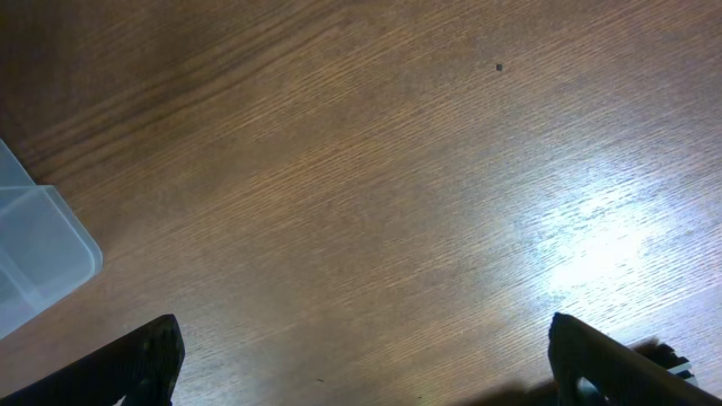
Q1. Along the tool's pointing axis, how far past the tip is the container at (x=51, y=257) in inches? Reply in plain English.
A1. In the pointing direction, the distance still to close between the jaws and the container at (x=51, y=257) is 6.4 inches.

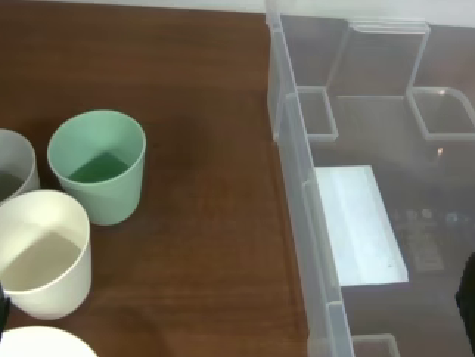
Q2. Along the tool's pointing axis, how far past the tip is the green cup at (x=96, y=143) in inches? Reply in plain English.
A2. In the pointing direction, the distance still to close between the jaws and the green cup at (x=96, y=143) is 11.8 inches.

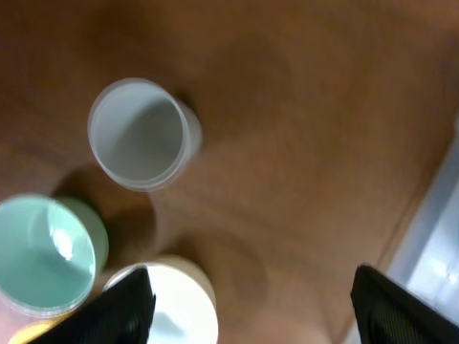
Q3. Along the tool's pointing axis, how far past the tip is the green cup at (x=43, y=242) in inches? Reply in plain English.
A3. In the pointing direction, the distance still to close between the jaws and the green cup at (x=43, y=242) is 8.1 inches.

